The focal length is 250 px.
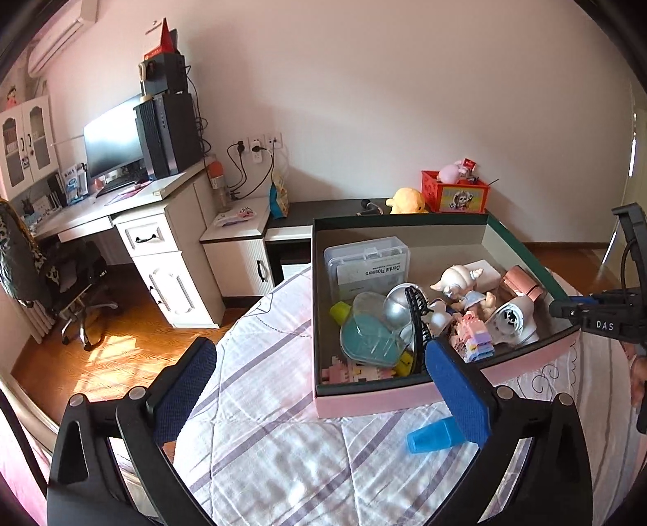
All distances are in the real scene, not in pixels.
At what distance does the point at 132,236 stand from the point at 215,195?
1.566 ft

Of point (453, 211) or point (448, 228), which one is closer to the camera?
point (448, 228)

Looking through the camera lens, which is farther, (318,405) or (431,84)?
(431,84)

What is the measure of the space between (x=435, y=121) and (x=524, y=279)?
47.20 inches

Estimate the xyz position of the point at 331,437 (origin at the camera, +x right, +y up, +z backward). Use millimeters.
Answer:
(7, -134, -162)

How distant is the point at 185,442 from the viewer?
0.493 feet

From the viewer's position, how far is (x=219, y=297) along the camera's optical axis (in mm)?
1198

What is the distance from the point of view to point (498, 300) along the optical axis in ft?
0.811

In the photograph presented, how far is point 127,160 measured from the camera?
96.9 cm

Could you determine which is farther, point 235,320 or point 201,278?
point 235,320

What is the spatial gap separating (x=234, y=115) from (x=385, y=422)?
1.329 metres

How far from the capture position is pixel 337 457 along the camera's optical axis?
0.482ft

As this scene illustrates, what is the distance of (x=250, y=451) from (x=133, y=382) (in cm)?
119.9

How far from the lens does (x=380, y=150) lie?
3.885 feet

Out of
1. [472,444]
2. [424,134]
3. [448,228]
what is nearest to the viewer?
[472,444]

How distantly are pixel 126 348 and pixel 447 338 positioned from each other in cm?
151.1

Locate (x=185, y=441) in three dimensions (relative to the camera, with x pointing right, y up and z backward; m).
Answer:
(-0.117, -0.152, -0.151)

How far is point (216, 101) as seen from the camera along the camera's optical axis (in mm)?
997

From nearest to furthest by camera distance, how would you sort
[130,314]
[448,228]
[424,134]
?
[448,228] < [424,134] < [130,314]

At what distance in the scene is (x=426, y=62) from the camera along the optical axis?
896 mm

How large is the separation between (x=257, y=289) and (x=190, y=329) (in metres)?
0.426

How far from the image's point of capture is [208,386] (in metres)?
0.200

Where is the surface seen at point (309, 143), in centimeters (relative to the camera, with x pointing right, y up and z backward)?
(-7.0, 59.7, -116.0)
